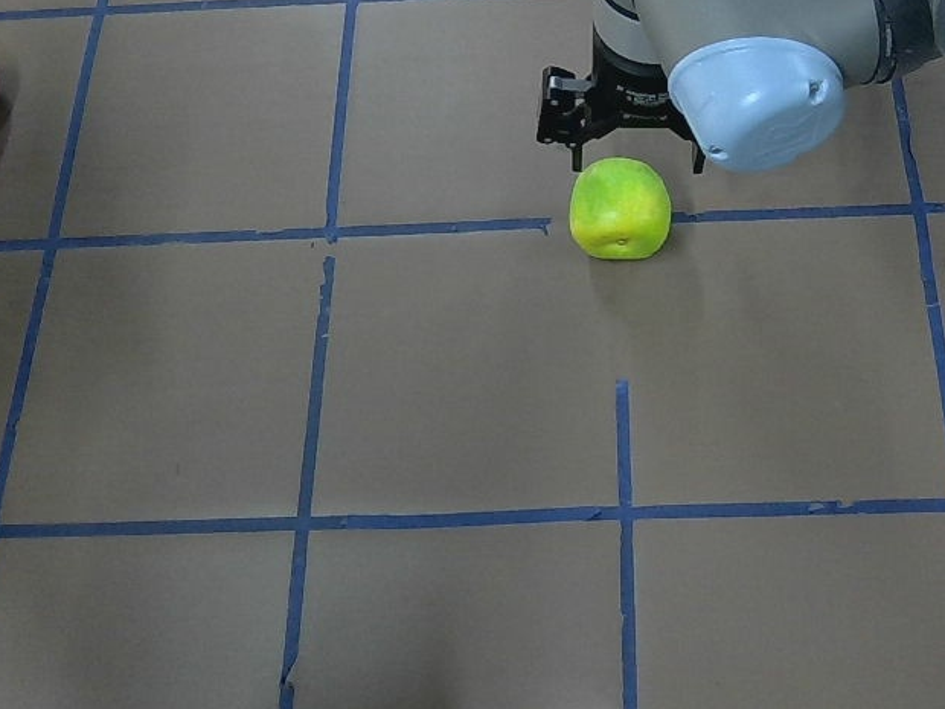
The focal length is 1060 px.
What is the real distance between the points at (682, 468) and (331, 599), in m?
0.272
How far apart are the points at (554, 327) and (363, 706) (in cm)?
30.5
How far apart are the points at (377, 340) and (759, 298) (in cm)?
30.8
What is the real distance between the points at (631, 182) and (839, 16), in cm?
32.3
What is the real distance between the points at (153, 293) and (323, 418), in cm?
18.7
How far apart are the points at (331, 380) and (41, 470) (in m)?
0.232
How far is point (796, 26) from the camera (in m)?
0.504
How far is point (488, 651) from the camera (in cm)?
74.9
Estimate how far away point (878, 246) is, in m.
0.863
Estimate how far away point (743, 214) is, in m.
0.878
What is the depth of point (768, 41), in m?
0.494
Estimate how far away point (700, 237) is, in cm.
87.4
